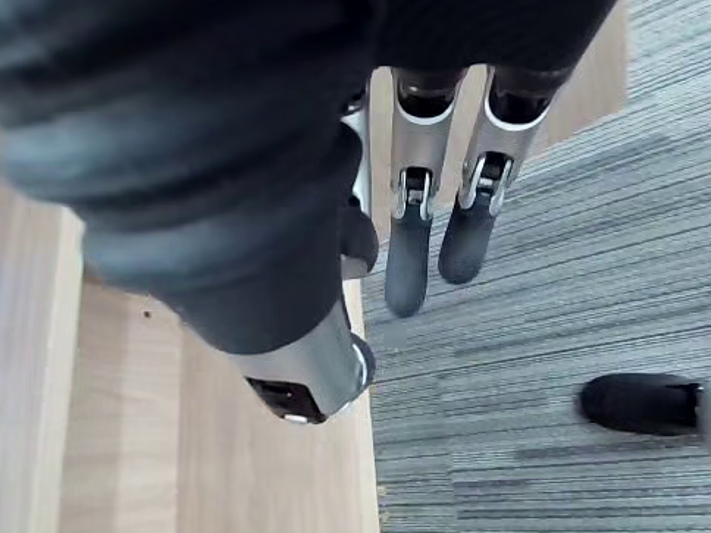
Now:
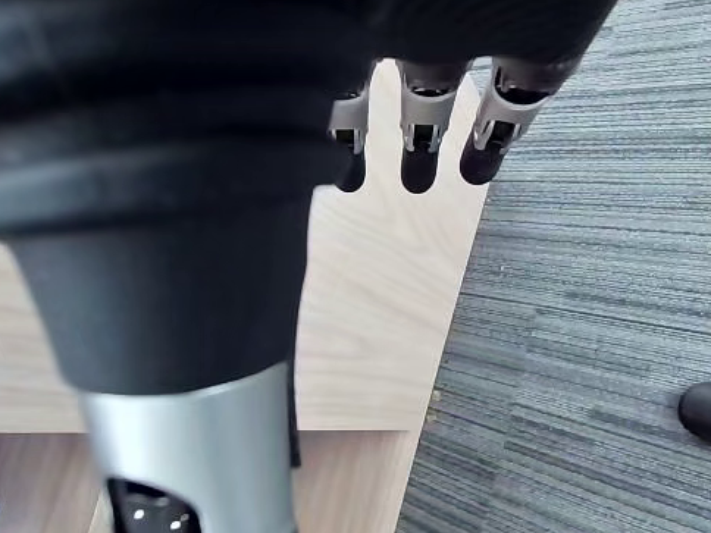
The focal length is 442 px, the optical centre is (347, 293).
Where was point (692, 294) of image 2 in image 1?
[550, 320]
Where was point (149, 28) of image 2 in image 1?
on the gripper
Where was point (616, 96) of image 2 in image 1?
hidden
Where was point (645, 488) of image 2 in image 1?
[588, 508]
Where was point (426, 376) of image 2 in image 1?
[364, 476]
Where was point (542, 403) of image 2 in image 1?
[474, 461]
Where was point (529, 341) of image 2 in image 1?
[442, 407]
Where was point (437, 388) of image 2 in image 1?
[380, 483]
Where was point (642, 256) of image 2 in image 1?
[500, 300]
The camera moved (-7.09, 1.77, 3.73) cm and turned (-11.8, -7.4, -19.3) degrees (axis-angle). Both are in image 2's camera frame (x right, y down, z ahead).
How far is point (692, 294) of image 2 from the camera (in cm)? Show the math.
Same point in image 1: (550, 320)
Lens distortion: small
Without the rotation = (550, 320) rotated by (11.8, 7.4, 19.3) degrees = (614, 309)
Parallax in x = 614 - 692 = -78 px
Pixels from centre = 614 - 347 = 267 px
Depth = (focal length * move right - pixels from centre * move ahead) / parallax = (442 * (-7.09) - 267 * 3.73) / (-78) = (-3133.78 - 995.91) / (-78) = -4129.69 / (-78) = 52.9 cm
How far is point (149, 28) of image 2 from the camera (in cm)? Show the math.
Same point in image 1: it moves with the camera, so can't triangulate
Depth by eye: about 4.2 cm
